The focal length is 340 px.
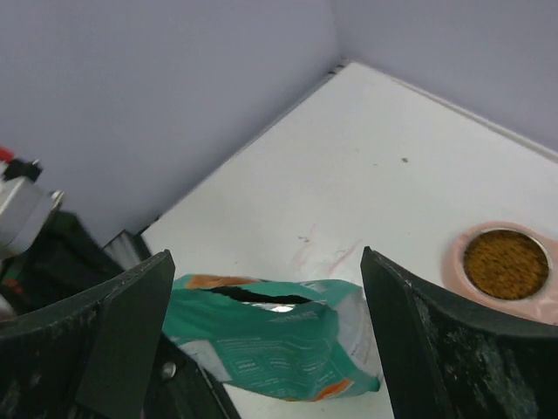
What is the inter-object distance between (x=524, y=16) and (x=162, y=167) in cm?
74.8

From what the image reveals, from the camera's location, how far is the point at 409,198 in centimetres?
65.8

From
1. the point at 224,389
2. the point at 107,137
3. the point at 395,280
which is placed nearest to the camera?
the point at 395,280

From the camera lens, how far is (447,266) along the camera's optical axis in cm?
55.1

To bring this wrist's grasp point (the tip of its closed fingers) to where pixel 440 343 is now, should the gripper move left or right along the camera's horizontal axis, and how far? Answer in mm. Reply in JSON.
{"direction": "right", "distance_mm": 42}

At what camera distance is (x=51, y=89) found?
0.60 metres

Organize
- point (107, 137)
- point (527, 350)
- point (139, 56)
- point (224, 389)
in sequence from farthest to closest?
point (107, 137) > point (139, 56) > point (224, 389) > point (527, 350)

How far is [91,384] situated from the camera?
0.08m

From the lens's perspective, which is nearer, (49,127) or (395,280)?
(395,280)

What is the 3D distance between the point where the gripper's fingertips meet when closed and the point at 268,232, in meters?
0.58

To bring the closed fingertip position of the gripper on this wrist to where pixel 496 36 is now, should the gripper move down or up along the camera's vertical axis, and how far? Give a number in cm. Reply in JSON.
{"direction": "up", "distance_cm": 30.8}

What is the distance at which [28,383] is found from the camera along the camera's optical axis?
6.4cm

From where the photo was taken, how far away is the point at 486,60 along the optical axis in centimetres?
60.6

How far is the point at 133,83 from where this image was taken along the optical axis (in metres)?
0.68

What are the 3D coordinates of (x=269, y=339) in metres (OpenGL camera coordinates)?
(-0.011, -0.124, -0.332)

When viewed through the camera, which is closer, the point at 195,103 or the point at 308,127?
the point at 195,103

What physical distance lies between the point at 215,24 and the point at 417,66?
445mm

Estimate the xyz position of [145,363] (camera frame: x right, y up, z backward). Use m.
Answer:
(-0.046, -0.052, -0.116)

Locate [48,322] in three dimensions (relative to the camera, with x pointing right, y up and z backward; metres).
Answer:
(-0.051, -0.024, -0.073)

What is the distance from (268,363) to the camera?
35.6 cm

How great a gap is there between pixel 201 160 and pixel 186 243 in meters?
0.23

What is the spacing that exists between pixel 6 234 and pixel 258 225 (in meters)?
0.56

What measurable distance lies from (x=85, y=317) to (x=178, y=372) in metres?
0.64

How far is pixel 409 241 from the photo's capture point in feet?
2.03

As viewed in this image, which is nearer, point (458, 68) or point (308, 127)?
point (458, 68)

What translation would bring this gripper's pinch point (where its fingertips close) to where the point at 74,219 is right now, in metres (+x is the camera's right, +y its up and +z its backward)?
(-0.156, 0.013, -0.117)

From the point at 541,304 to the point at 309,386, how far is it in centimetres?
34.4
